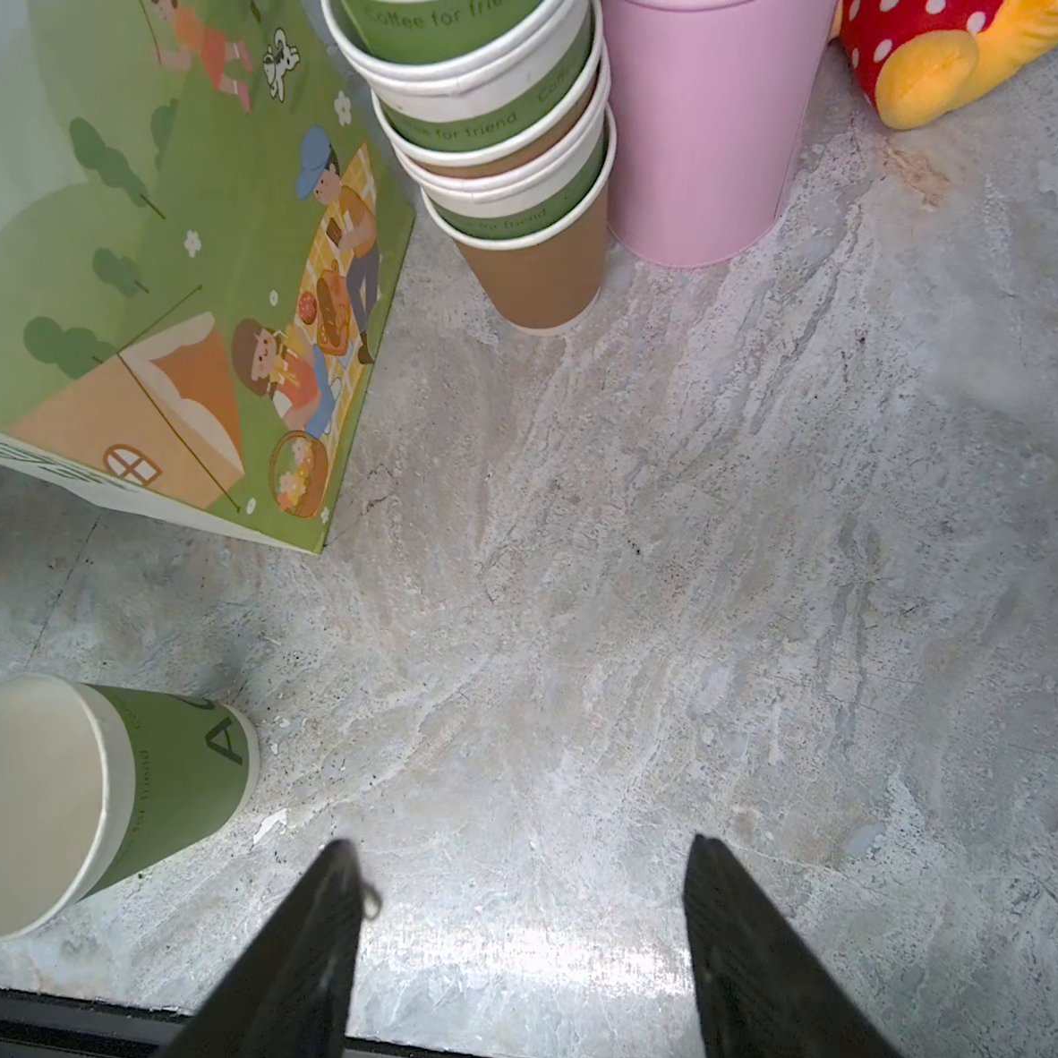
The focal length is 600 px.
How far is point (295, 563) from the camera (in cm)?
34.3
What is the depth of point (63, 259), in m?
0.183
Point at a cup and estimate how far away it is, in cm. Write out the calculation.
Position in the image: (74, 780)
Endpoints: (14, 677), (123, 877)
Apparent size = √((123 - 14)² + (877 - 677)²) = 228 px
True size ≈ 8.3 cm
Depth = focal length × true size / apparent size = 600 × 8.3 / 228 = 21.8 cm
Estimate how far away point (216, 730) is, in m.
0.289
